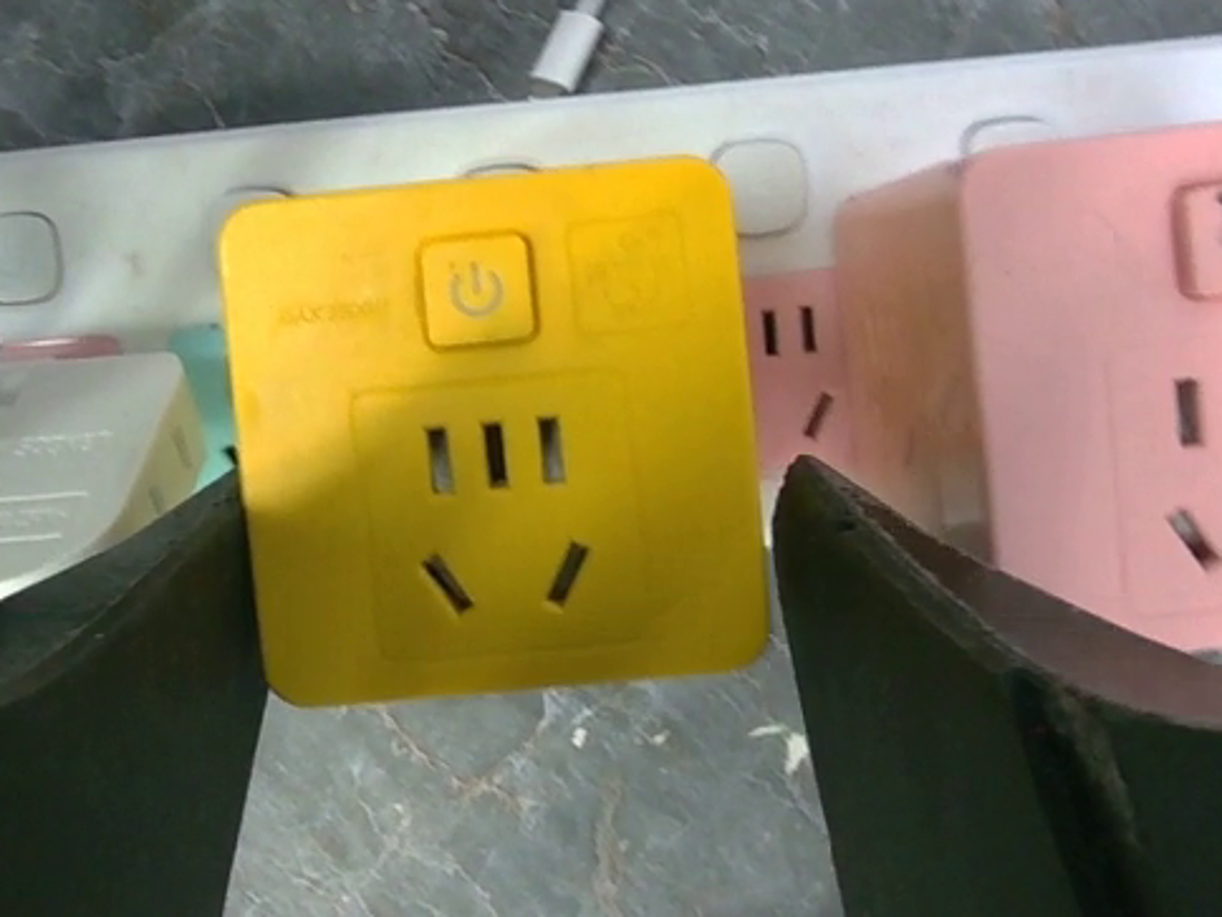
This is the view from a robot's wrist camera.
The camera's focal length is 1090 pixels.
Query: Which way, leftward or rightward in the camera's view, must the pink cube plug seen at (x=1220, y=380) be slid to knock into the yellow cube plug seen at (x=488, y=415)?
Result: Leftward.
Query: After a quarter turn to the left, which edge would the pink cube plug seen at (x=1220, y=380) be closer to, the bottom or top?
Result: Top.
